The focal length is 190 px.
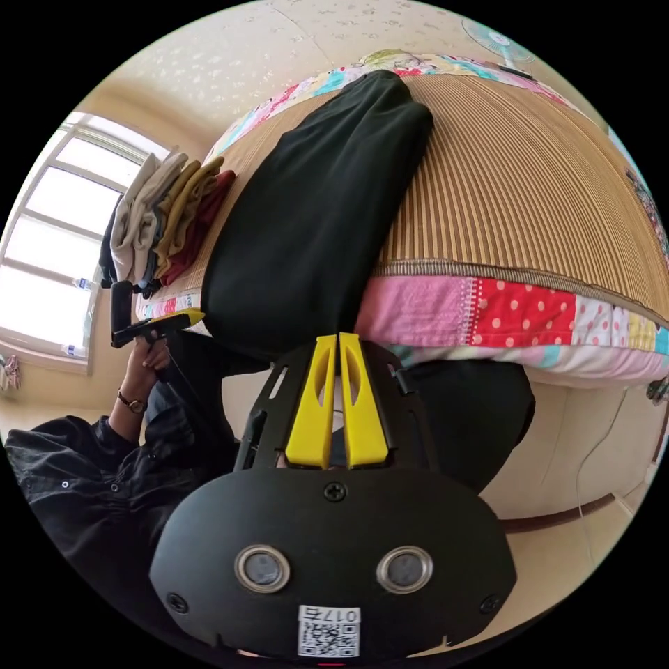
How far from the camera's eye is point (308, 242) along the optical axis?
192 mm

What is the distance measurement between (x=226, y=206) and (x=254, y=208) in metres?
0.181

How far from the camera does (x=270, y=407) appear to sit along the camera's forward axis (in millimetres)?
74

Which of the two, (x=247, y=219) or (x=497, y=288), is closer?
(x=497, y=288)

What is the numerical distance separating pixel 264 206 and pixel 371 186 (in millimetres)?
172

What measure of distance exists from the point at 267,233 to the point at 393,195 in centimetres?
16.2

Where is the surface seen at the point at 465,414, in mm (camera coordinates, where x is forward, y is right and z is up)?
(142, 119, -66)

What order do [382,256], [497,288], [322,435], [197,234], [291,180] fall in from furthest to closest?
[197,234] → [291,180] → [382,256] → [497,288] → [322,435]

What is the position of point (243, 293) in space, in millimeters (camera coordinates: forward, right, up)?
(237, -117, 62)

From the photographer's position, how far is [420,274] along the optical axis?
0.149 m

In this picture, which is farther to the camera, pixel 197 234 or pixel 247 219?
pixel 197 234

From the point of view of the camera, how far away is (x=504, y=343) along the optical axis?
0.124 metres

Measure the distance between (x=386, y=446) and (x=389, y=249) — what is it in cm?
16.0

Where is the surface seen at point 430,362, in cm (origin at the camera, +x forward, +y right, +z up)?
(18.0, 9.8, -2.2)

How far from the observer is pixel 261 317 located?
0.227m

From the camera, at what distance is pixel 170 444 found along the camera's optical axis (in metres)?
0.274

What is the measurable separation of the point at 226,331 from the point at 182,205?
1.023ft

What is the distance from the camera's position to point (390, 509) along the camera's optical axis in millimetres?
39

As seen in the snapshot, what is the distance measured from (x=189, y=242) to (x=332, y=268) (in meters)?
0.398

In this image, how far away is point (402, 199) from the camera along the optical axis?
0.163 metres

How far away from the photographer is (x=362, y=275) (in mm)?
166

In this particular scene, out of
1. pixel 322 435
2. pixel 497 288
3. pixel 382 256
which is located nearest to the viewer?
pixel 322 435

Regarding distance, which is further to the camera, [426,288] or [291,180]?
[291,180]
